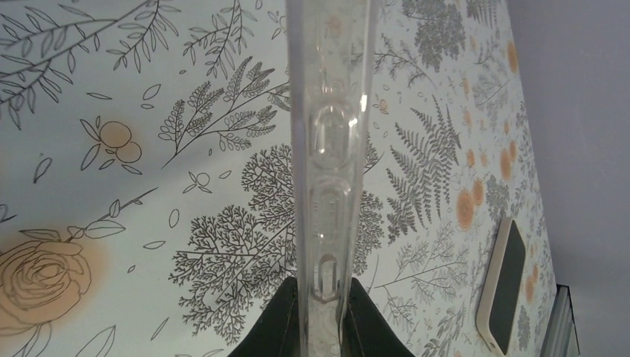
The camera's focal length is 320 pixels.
The camera is separated from pixel (116, 38) by 0.118 m.
The distance from pixel (541, 203) to pixel (116, 38) is 0.634 m.
From the viewpoint of this photo, pixel (541, 203) is 0.545 m away.
Pixel (403, 51) lies at roughly 0.259 m from the camera.
Pixel (544, 186) sits 0.590 m from the camera.
